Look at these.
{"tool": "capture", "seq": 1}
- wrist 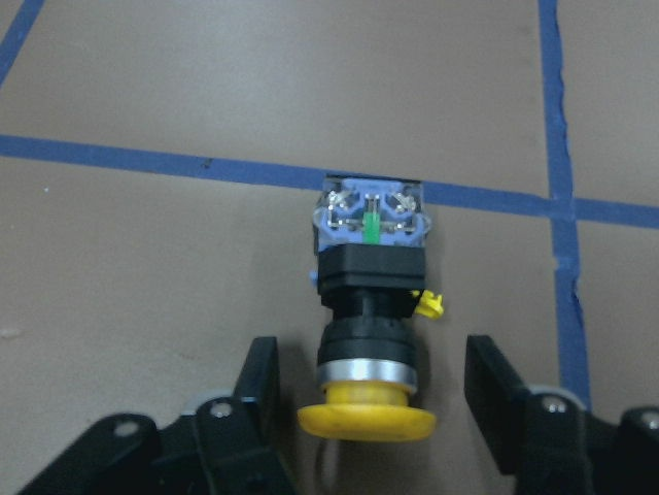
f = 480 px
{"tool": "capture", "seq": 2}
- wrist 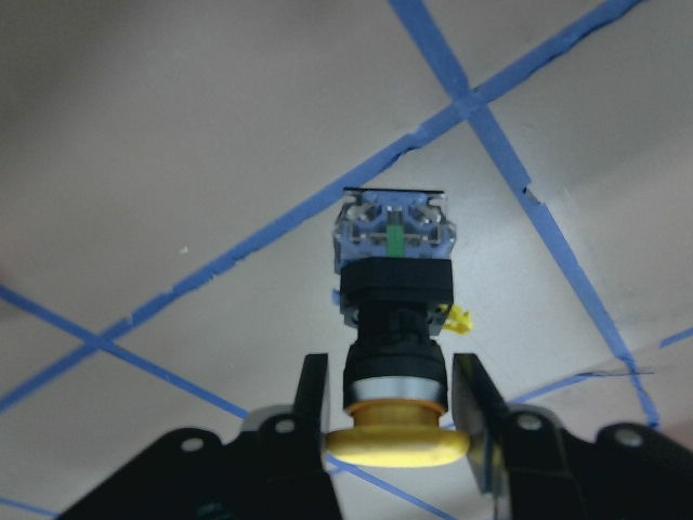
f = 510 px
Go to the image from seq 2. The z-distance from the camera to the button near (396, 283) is 143 mm.
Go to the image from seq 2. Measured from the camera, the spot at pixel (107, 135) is 199 mm away.
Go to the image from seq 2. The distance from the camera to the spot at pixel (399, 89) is 197 mm.
